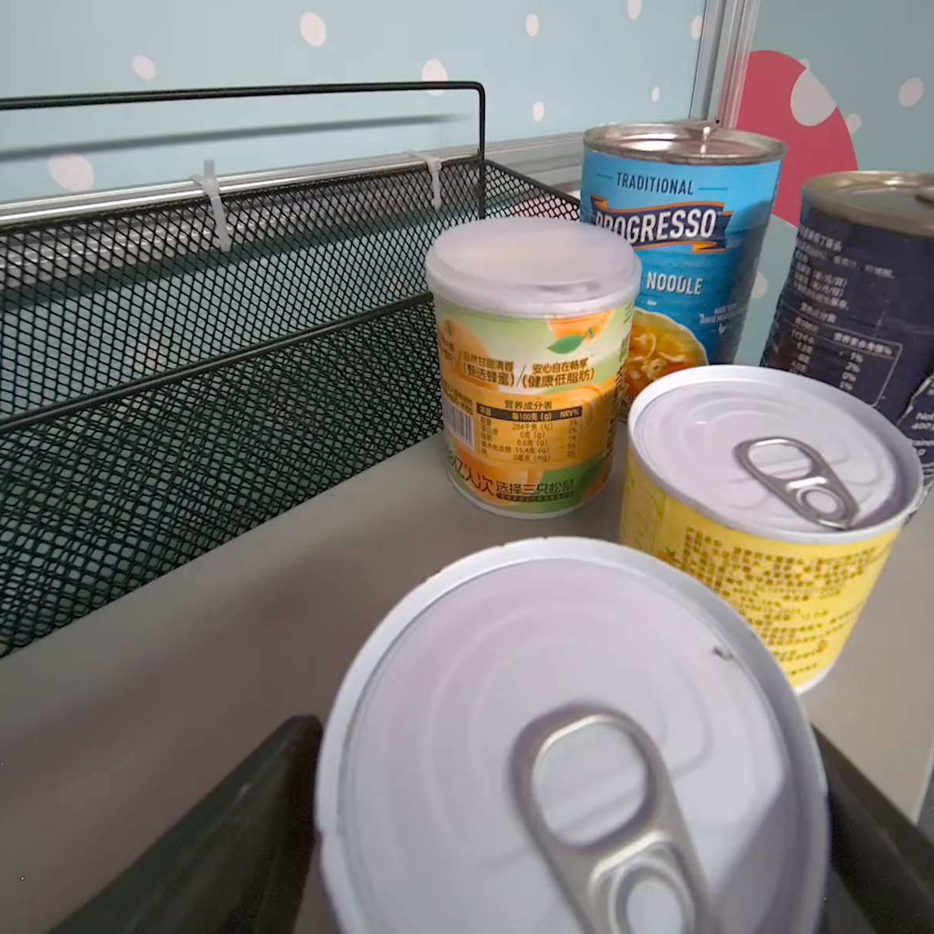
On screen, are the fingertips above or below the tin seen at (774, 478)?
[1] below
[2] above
[1]
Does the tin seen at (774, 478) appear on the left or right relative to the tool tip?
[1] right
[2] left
[1]
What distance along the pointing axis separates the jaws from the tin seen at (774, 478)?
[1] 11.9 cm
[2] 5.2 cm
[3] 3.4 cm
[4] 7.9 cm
[2]
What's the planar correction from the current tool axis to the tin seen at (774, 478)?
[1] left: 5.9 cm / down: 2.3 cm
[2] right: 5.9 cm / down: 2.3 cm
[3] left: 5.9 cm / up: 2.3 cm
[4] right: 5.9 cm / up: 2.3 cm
[4]
